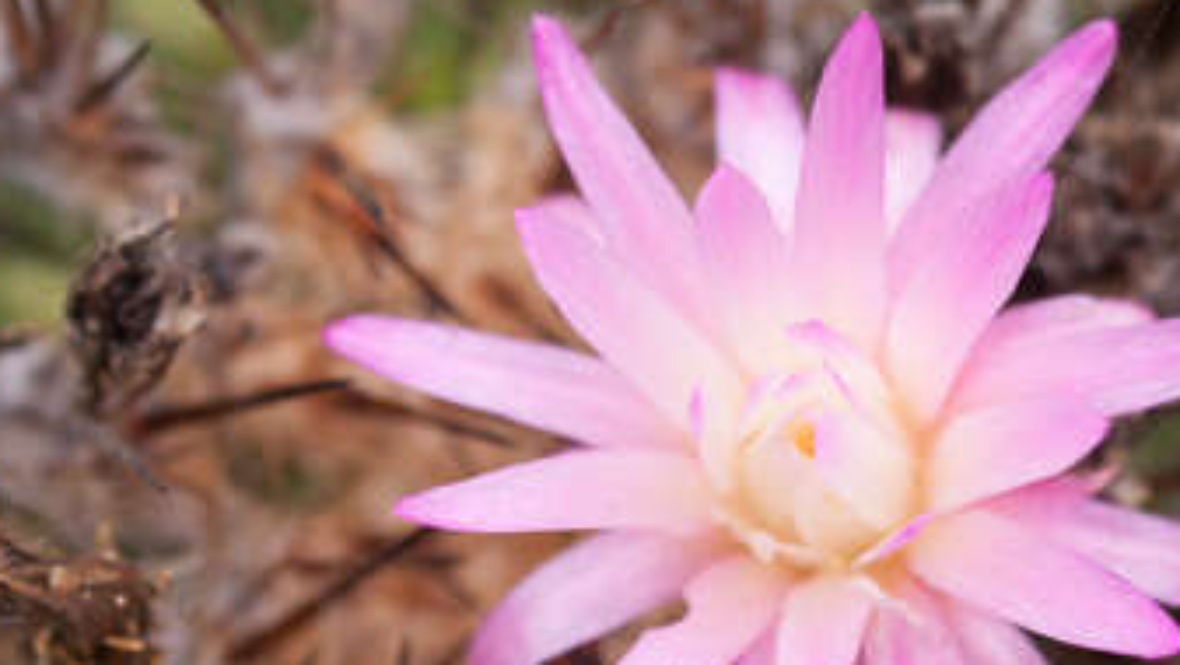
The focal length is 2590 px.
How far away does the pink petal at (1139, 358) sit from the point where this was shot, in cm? approximately 11.1 cm
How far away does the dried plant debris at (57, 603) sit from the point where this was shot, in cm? approximately 12.1 cm
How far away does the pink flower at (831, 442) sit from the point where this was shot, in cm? approximately 11.1 cm
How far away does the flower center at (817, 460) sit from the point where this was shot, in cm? approximately 11.1 cm
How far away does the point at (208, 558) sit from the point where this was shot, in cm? approximately 14.8 cm
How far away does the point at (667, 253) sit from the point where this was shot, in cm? approximately 11.7 cm
